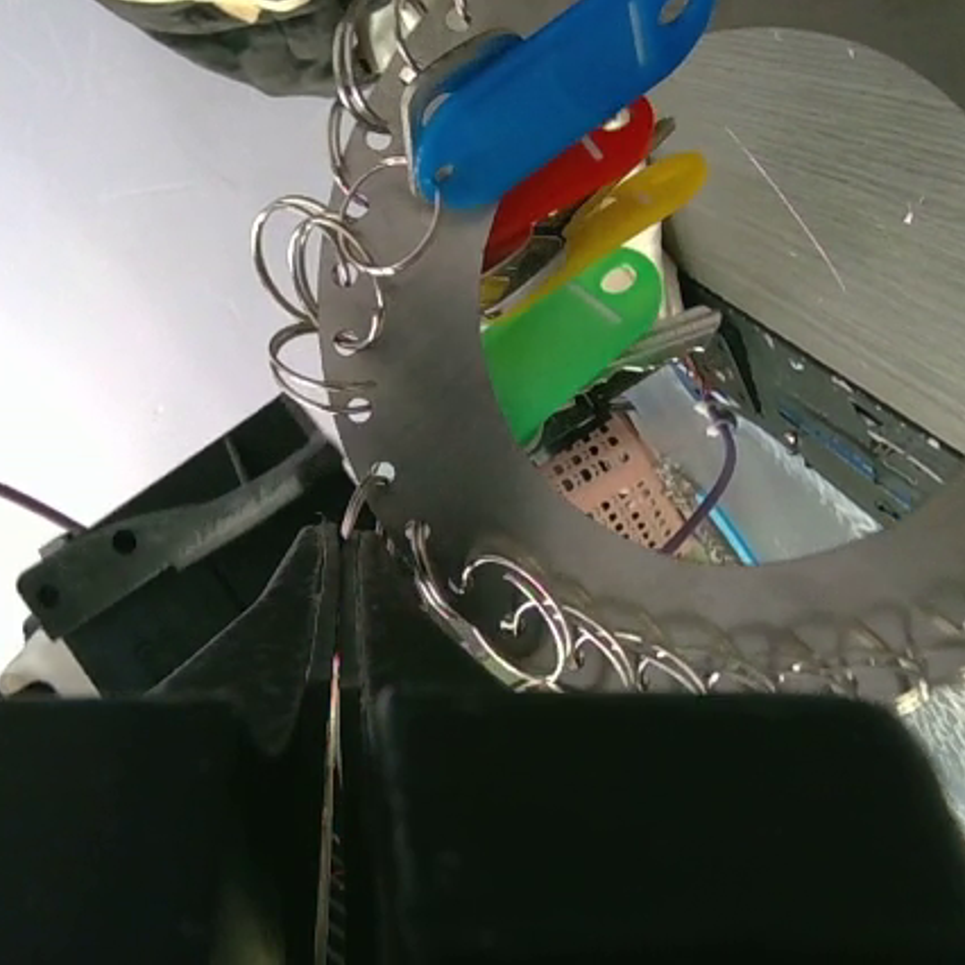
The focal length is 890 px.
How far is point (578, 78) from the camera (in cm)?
13.1
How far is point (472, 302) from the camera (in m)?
0.15
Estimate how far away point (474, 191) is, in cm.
14.1
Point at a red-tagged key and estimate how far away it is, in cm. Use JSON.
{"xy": [581, 171], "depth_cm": 14.4}
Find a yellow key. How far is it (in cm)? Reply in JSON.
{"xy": [630, 207], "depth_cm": 15.0}
